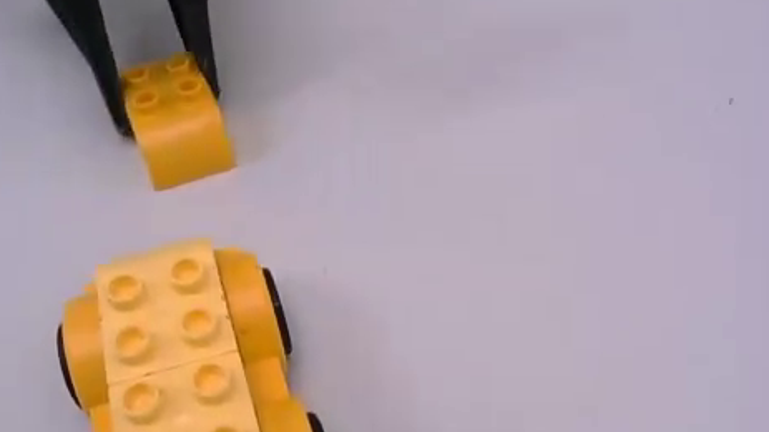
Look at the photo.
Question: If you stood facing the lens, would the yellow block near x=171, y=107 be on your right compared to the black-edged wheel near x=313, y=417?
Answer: yes

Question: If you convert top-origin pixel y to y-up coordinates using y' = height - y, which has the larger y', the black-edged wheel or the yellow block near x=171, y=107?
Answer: the yellow block

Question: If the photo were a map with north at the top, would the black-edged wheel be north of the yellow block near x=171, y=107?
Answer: no

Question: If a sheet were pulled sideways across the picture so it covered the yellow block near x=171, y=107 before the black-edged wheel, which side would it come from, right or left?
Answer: left

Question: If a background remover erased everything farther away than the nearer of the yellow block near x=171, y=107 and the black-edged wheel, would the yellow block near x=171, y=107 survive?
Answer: no

